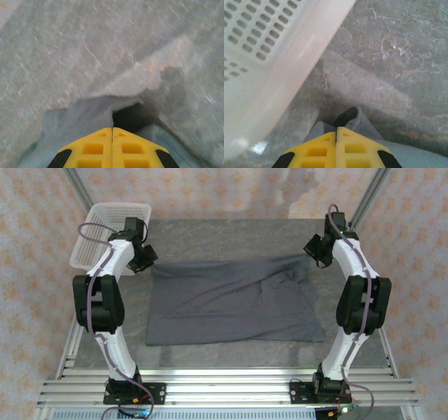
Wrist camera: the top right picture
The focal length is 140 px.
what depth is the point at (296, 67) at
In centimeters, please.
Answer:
16.4 cm
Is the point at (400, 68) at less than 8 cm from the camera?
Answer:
no
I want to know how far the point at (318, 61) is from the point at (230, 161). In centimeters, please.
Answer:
16.0 cm
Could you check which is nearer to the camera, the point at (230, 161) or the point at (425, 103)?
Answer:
the point at (230, 161)
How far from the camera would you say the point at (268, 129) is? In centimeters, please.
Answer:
16.8 cm
